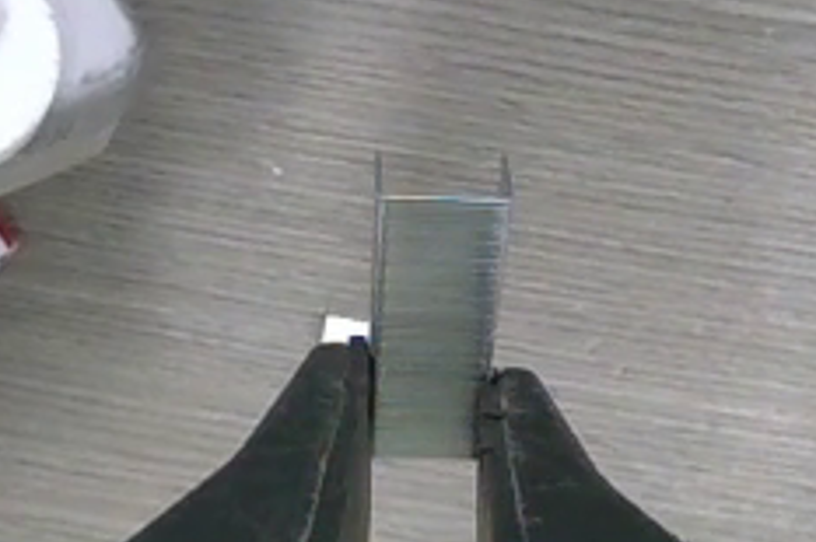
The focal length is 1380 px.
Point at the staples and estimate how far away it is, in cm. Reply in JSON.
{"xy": [446, 277], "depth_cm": 14.3}
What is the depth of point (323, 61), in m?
0.29
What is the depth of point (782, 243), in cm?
29.2
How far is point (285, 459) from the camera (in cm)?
11.0
